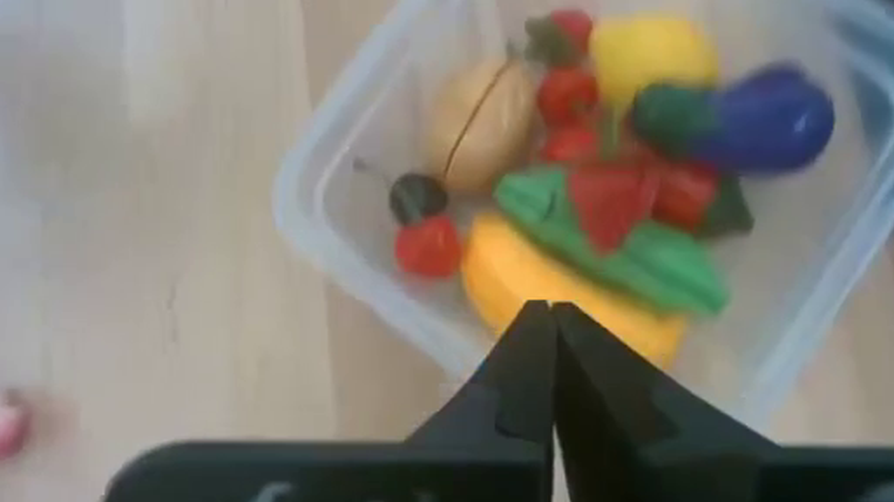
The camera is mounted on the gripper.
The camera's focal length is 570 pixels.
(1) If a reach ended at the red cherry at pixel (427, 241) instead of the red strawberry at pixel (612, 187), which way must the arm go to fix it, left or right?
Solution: Right.
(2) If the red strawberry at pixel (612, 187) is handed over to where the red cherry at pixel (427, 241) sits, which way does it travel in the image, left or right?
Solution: Left.
